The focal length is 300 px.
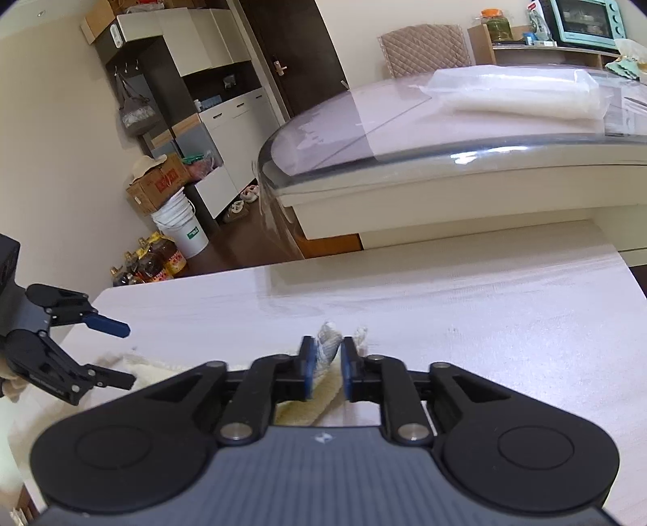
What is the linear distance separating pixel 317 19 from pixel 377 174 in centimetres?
311.8

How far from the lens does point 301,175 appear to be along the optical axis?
276mm

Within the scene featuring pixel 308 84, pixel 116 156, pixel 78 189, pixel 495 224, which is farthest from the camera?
pixel 308 84

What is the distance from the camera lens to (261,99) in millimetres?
2682

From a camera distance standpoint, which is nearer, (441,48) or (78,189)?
(441,48)

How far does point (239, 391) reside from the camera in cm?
7.3

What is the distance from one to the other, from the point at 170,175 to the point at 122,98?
0.783 m

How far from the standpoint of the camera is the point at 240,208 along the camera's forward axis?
7.270 ft

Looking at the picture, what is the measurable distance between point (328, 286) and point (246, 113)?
275.8 cm

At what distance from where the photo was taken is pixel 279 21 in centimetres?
227.9

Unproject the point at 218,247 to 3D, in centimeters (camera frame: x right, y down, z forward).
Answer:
(-73.6, -17.6, 196.3)

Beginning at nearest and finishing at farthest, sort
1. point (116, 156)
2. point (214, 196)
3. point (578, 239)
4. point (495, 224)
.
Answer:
point (578, 239) → point (495, 224) → point (116, 156) → point (214, 196)

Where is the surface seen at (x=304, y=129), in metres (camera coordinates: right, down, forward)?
(-0.036, -0.235, 0.455)

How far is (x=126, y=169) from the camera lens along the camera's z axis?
1.675 metres

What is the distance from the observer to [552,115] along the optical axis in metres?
0.200

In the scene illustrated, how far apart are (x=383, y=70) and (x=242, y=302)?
1557 millimetres

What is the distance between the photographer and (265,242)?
180.7cm

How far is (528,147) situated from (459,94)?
12.1cm

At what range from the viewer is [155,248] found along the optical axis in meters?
1.654

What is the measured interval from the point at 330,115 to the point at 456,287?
40.6 cm

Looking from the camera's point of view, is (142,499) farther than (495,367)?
No

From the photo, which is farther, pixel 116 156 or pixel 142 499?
pixel 116 156

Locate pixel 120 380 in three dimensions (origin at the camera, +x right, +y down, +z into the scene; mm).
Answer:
(-183, 95, 210)
